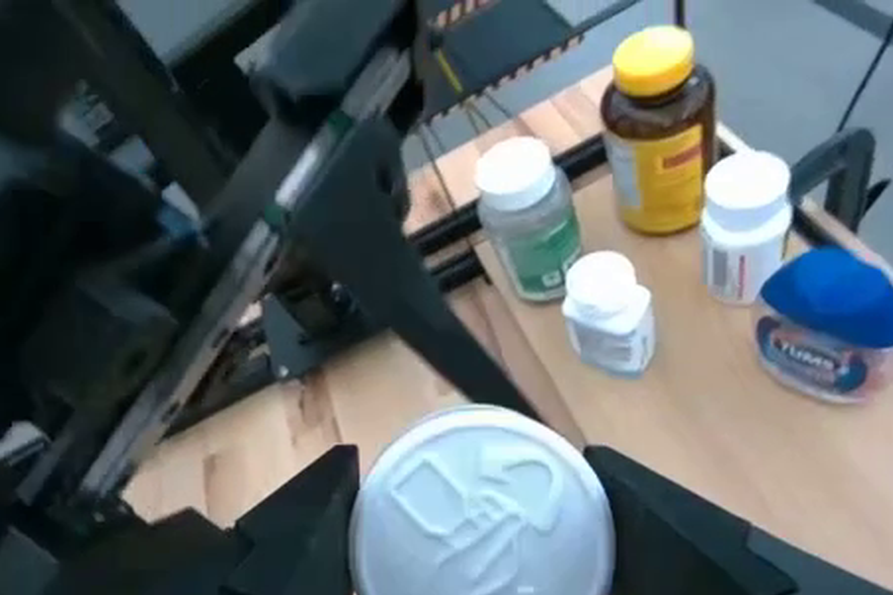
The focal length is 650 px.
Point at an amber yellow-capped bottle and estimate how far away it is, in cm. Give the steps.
Pixel: (656, 107)
Edges: (605, 130), (714, 130)
Size in the image = 714 - 605 = 109 px
Physical size ≈ 6.9 cm
Depth = focal length * physical size / size in the image = 650 * 6.9 / 109 = 41.1 cm
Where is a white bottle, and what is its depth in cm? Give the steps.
Pixel: (609, 317)
Edges: (566, 318), (650, 311)
Size in the image = sqrt((650 - 566)^2 + (318 - 311)^2) = 84 px
Physical size ≈ 5.1 cm
Depth = focal length * physical size / size in the image = 650 * 5.1 / 84 = 39.5 cm
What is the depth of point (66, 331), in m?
0.124
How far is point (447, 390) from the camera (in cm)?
54.1
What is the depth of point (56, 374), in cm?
12.5
